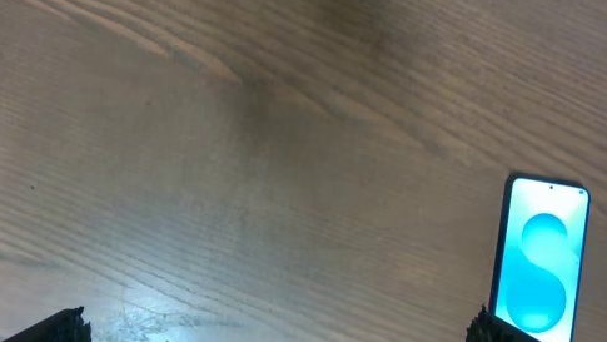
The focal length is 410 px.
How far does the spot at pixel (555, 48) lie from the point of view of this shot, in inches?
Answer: Estimated at 14.9 in.
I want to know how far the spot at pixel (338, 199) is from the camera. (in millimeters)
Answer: 335 mm, roughly.
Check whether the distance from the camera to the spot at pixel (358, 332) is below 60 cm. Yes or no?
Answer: yes
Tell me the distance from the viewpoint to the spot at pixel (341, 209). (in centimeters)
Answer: 33.4 cm, roughly.
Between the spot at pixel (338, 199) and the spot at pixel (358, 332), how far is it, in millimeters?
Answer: Around 110 mm, point to point.
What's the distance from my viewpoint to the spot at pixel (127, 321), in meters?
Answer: The spot at pixel (127, 321) sits about 0.299 m away.
